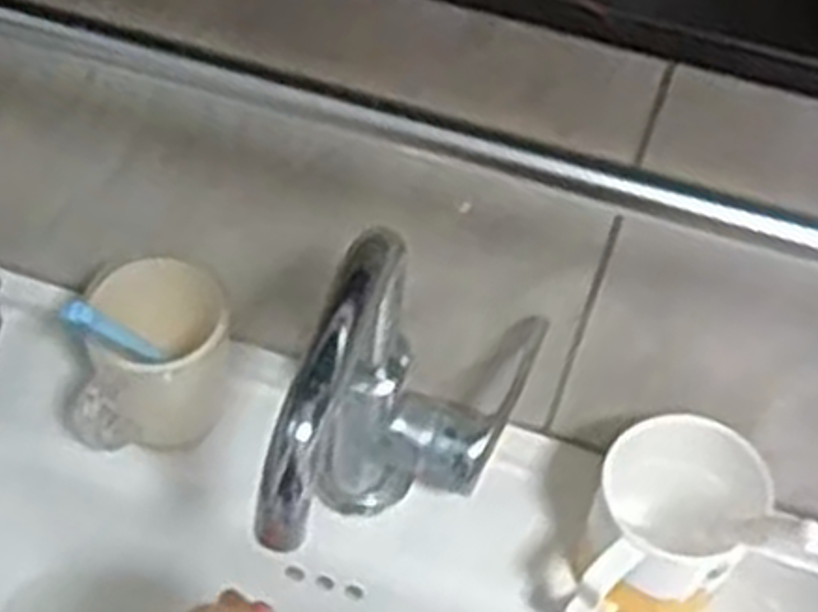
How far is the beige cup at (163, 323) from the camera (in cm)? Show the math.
Endpoints: (150, 256), (151, 451)
True size ≈ 11.5 cm
Size in pixels = sqrt((151 - 150)^2 + (451 - 256)^2) = 195 px
Focal length ≈ 1440 px
Distance from the camera = focal length * true size / size in pixels = 1440 * 11.5 / 195 = 84.9 cm
